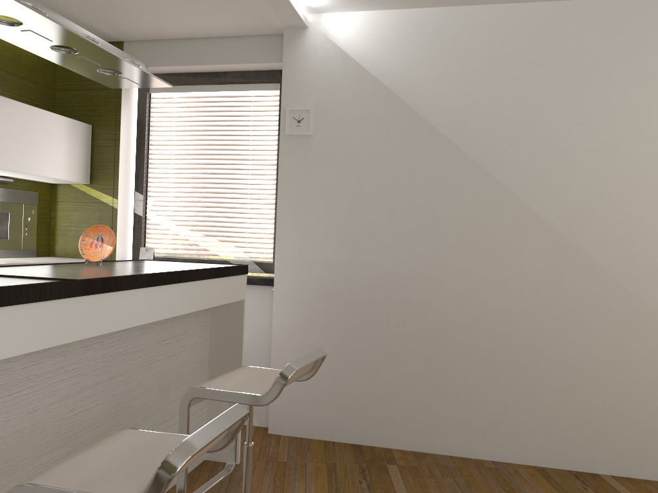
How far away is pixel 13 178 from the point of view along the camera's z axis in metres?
3.89

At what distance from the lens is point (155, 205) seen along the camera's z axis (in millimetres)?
4279

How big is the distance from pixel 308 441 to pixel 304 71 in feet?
7.83

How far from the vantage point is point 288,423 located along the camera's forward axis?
3726 millimetres

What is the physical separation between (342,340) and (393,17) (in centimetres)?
206

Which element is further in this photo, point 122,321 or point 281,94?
point 281,94

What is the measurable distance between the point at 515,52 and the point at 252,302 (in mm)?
2300

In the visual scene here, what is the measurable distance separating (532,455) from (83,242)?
2.77 meters

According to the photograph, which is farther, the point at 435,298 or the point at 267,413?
the point at 267,413

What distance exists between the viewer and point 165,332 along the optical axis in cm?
278

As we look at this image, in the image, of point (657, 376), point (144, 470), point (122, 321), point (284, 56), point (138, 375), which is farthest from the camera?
point (284, 56)

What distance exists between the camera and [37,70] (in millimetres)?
4067

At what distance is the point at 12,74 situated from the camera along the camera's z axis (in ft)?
12.6

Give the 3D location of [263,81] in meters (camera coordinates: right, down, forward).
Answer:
(-0.47, -1.17, 4.05)

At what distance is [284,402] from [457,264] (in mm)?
1428

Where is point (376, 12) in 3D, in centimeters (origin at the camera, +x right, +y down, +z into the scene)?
(30, -148, 359)

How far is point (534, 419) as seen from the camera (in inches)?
133

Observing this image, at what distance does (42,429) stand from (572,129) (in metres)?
3.07

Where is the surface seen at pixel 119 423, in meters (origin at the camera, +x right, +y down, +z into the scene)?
(-0.89, 0.75, 2.43)

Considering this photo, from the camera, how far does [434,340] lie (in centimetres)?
351

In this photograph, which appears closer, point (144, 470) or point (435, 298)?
point (144, 470)

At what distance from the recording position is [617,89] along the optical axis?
3275mm

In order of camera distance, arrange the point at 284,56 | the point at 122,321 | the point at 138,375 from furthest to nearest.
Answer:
the point at 284,56 > the point at 138,375 > the point at 122,321
